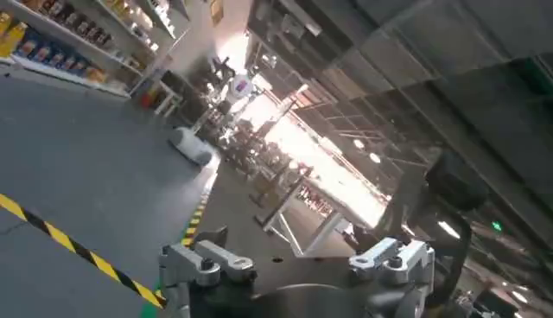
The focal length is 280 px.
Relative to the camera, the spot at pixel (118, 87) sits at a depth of 3238 mm.
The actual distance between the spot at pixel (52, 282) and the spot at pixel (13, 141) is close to 754 mm.
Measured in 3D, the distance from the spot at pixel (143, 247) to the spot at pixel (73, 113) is 1299 mm.
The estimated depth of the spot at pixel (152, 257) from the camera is 1186 mm.
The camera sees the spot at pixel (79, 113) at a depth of 1980 mm.
